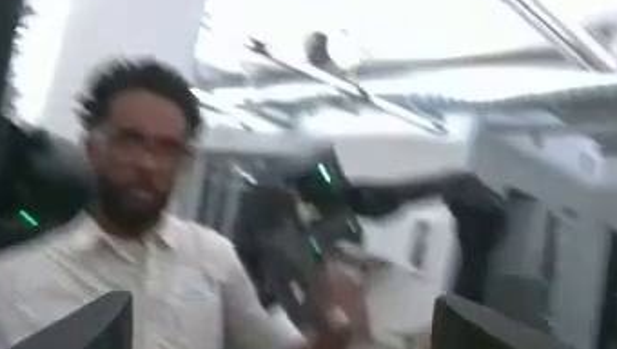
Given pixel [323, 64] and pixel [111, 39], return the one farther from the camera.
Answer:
pixel [323, 64]
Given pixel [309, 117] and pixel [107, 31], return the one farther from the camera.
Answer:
pixel [309, 117]
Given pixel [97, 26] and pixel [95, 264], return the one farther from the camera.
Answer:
pixel [97, 26]
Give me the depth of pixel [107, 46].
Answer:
1.54 m
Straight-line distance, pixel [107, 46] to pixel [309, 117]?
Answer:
3.18 m
